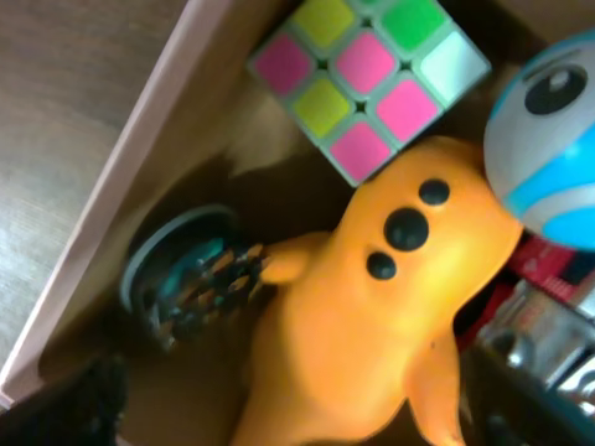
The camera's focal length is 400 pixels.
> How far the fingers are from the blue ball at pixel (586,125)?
The fingertips are 0.091m from the blue ball at pixel (586,125).
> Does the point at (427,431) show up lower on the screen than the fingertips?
Yes.
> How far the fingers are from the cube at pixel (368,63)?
The fingertips are 0.097m from the cube at pixel (368,63).
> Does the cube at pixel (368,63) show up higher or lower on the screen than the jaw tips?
The cube at pixel (368,63) is higher in the photo.
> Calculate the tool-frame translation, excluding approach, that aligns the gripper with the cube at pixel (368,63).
Aligning the claw with the cube at pixel (368,63) in the tool frame takes 0.027m right and 0.064m up.
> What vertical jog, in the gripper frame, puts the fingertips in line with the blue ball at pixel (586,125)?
For the arm to point straight at the blue ball at pixel (586,125), its up/down shift in gripper coordinates is 0.053m up.
